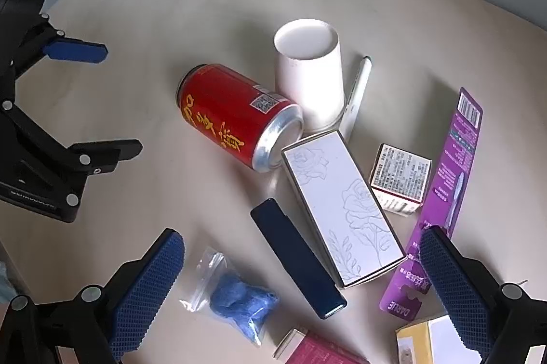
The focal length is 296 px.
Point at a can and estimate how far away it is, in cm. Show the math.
Pixel: (234, 116)
Edge pixels: (216, 144), (257, 84)
Span in pixels = √((257 − 216)² + (144 − 84)²) = 73 px
Real span ≈ 5.9 cm
Depth = focal length × real span ÷ span in pixels = 296 × 5.9 ÷ 73 = 23.9 cm
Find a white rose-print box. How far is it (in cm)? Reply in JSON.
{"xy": [340, 207], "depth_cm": 19.7}
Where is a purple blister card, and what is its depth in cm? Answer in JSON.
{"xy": [442, 192], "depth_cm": 22.6}
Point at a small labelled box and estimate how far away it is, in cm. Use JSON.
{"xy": [399, 177], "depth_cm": 21.3}
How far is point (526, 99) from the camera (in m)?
0.287
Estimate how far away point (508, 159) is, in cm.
25.6
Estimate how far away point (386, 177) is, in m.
0.214
